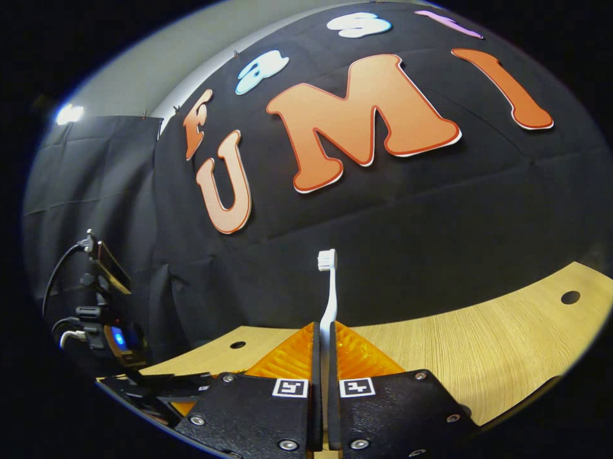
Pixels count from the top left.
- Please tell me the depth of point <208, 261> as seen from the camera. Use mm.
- 734 mm
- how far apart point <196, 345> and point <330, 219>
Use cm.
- 78.4 cm
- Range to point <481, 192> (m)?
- 0.321 m
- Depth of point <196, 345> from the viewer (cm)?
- 65.4 cm
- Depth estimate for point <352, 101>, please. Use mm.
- 399 mm
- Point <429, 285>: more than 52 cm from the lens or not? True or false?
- false
